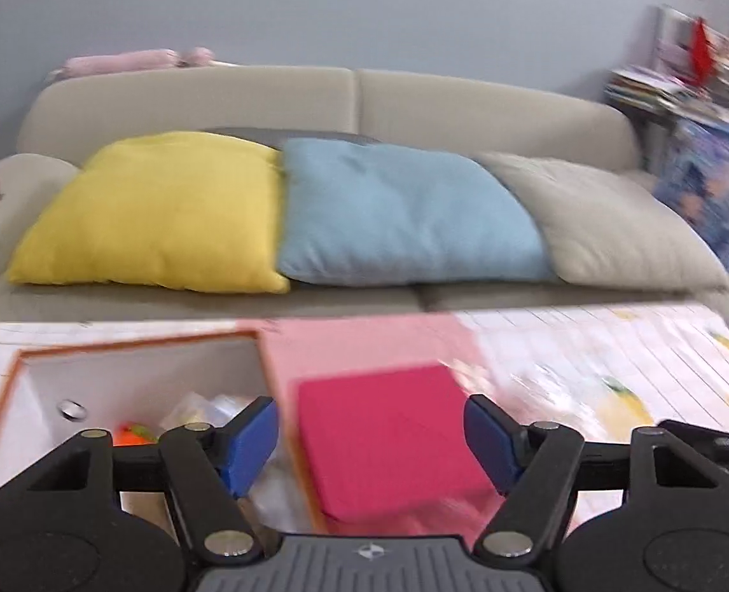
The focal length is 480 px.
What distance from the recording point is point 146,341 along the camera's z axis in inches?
13.53

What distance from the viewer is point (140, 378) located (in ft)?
1.162

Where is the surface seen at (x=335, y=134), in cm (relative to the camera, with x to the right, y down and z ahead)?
(-6.8, -37.5, 105.8)

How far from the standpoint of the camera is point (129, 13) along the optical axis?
3.612 ft

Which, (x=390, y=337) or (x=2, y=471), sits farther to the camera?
(x=390, y=337)

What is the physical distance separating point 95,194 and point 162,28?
0.850 meters

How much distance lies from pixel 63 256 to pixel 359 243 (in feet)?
1.365

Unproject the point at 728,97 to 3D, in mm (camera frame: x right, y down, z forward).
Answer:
(1369, -748, 1278)

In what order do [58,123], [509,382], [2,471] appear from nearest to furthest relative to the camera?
[2,471]
[509,382]
[58,123]

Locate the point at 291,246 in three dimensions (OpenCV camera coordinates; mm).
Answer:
(-96, -64, 611)

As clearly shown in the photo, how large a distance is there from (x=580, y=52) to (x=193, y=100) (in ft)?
4.180

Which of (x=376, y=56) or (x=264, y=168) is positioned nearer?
(x=264, y=168)

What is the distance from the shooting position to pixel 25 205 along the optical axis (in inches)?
30.95

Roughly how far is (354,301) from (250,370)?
11.31 inches

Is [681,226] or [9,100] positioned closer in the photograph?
[681,226]

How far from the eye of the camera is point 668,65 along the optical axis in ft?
4.462

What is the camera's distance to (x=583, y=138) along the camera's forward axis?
1.323m

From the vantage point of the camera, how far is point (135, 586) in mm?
48

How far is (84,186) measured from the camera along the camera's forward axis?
641 mm

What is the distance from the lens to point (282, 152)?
0.855 meters

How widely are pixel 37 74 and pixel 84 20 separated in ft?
0.765

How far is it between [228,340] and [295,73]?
1.032 m

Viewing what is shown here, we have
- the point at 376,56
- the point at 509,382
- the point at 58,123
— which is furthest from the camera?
the point at 376,56
